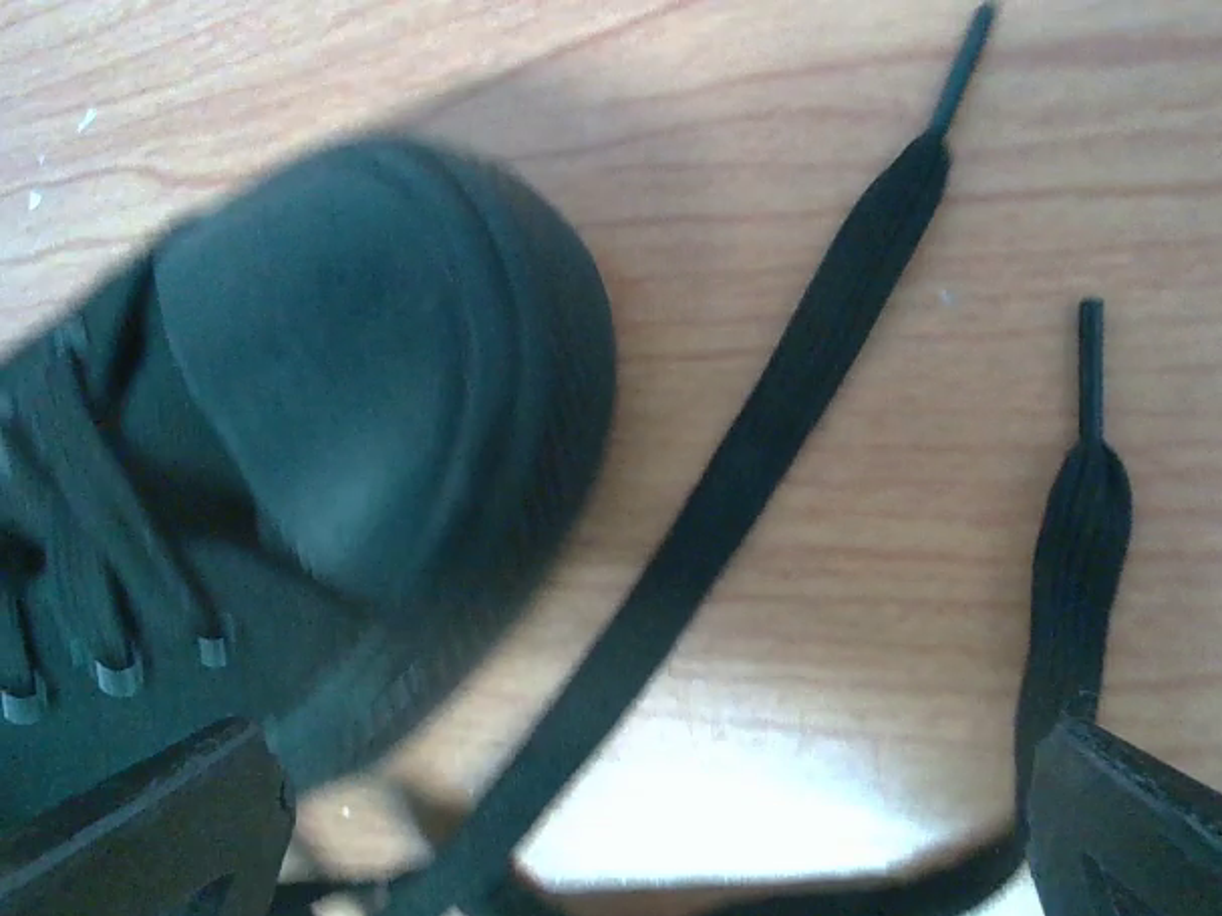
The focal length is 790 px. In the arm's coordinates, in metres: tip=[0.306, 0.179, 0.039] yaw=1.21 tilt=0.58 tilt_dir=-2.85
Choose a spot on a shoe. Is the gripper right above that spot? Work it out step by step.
Shoe: at (302, 451)
Going straight down, the gripper lands at: (726, 698)
Error right in the picture ≈ -0.049 m
Error up in the picture ≈ 0.038 m
Picture right, in the arm's axes = (cos(yaw), sin(yaw)) = (cos(1.21), sin(1.21)) = (0.353, 0.936)
Picture up, in the arm's axes = (-sin(yaw), cos(yaw)) = (-0.936, 0.353)
Move = error right × picture right + error up × picture up = -0.049 × (0.353, 0.936) + 0.038 × (-0.936, 0.353) = (-0.053, -0.032) m
New position = tip + move = (0.306, 0.179) + (-0.053, -0.032) = (0.253, 0.147) m
Distance to move = √((-0.053)² + (-0.032)²) = 0.062 m
Lined up (within 0.02 m)? 0.062 ≥ 0.02, so no
